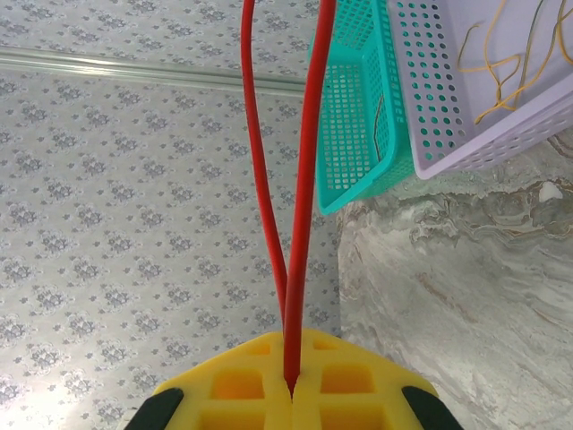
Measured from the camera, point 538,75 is 315 millimeters away.
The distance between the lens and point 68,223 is 753 millimeters.
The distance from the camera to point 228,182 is 846 millimeters.
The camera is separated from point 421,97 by 390 millimeters.
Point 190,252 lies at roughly 798 millimeters from the camera.
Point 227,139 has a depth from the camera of 864 millimeters.
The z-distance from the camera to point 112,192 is 783 millimeters.
